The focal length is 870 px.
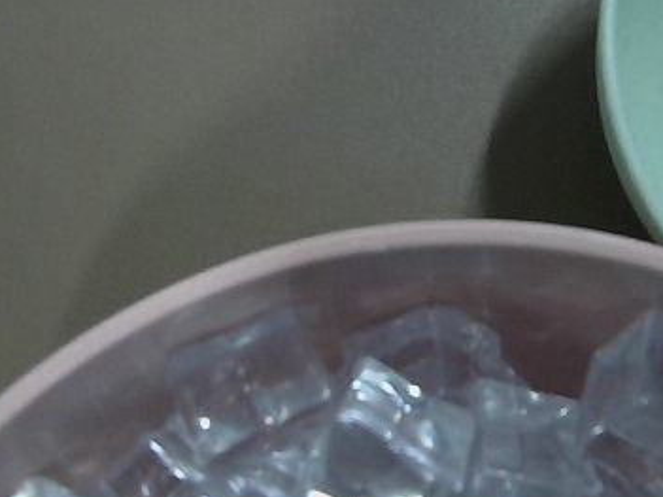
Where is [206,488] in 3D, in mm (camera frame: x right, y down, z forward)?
(-22, 43, 163)

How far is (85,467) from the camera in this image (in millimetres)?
160

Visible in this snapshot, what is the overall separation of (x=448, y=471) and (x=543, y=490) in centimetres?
1.7

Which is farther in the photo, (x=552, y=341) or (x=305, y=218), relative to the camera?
(x=305, y=218)

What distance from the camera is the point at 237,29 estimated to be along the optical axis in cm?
23.0

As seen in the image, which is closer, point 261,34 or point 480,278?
point 480,278

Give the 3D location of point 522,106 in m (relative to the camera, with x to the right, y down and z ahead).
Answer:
(0.050, -0.037, 0.224)

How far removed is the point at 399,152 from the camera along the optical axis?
22.5cm

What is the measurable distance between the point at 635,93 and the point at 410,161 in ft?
0.194

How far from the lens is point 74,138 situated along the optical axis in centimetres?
23.1

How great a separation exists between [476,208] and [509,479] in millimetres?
82

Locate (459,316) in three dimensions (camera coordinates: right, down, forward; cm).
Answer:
(2.4, 1.3, 16.3)

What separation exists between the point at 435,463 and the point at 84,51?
0.471 feet

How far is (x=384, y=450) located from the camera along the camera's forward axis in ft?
0.526

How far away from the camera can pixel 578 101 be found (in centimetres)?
22.3

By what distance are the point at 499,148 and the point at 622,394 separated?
0.087m

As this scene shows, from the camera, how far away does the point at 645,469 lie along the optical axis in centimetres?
15.5

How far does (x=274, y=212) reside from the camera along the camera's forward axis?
0.226 meters

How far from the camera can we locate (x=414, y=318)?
0.163m

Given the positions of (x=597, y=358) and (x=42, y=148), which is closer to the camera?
(x=597, y=358)

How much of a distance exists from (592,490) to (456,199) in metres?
0.088
